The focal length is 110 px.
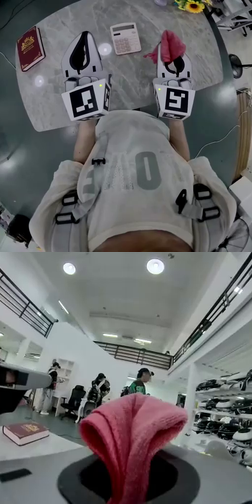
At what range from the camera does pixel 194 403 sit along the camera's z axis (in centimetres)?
231.2

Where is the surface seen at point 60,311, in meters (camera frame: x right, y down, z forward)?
(-4.169, -4.243, 5.889)

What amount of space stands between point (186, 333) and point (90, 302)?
562.8cm

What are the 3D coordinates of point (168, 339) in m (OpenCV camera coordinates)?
(2.833, -2.665, 6.910)

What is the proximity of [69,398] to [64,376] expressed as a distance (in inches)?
31.32

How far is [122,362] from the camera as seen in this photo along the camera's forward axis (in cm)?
546.5

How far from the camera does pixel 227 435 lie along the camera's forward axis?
110.2cm

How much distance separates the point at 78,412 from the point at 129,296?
5681mm

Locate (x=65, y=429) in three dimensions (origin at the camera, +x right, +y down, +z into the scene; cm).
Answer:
(-150.3, 124.3, 232.9)

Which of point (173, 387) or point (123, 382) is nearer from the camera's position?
point (123, 382)

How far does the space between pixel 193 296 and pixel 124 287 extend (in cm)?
308.8

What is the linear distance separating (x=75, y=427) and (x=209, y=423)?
3.185 m

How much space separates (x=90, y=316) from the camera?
6.872 m

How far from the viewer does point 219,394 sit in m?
1.893

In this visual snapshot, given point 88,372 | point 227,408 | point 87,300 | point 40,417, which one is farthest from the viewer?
point 87,300

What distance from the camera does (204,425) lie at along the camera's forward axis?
182.3 cm

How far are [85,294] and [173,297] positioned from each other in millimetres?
4571

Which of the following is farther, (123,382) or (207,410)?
(123,382)

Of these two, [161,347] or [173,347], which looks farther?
[161,347]

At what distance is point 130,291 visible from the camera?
451.9 cm

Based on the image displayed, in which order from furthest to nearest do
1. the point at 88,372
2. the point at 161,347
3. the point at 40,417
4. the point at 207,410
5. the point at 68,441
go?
the point at 161,347 > the point at 88,372 > the point at 40,417 > the point at 207,410 > the point at 68,441

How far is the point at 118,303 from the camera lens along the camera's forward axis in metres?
5.446

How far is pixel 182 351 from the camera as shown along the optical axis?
4.244 meters
